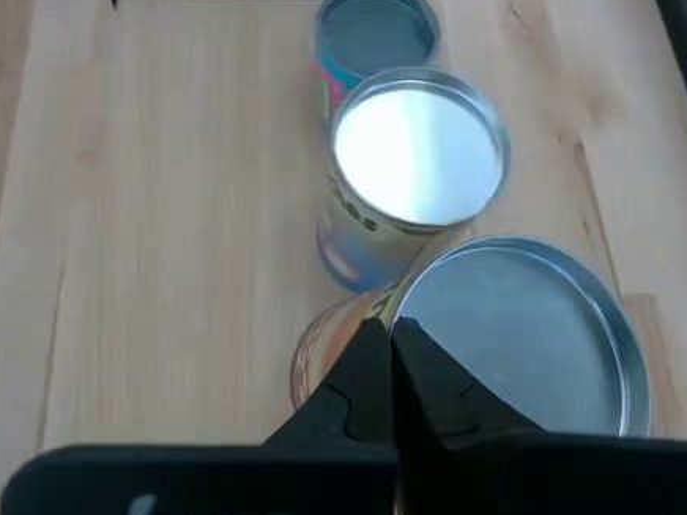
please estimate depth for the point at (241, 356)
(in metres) Around 0.296 m.
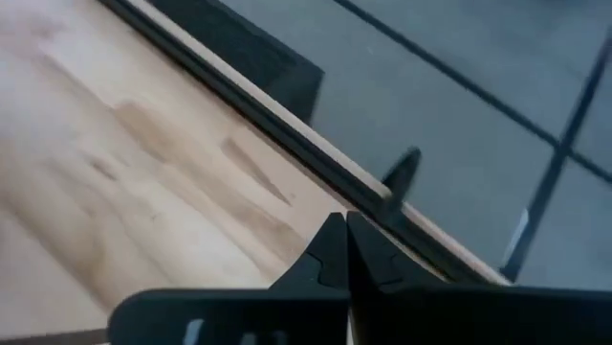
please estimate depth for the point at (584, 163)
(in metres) Around 1.481 m.
